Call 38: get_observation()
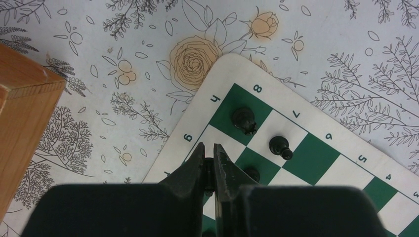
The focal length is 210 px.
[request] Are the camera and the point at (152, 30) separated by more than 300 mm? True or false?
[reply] False.
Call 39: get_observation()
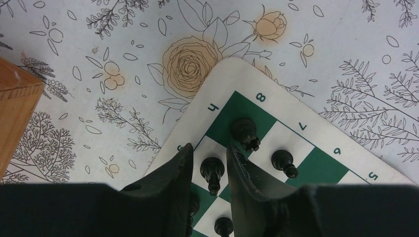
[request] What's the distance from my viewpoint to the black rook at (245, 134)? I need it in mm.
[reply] 145
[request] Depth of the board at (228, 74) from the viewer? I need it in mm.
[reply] 139
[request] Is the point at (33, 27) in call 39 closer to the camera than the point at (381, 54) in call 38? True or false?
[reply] True.
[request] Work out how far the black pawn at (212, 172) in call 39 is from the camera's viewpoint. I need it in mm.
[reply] 151
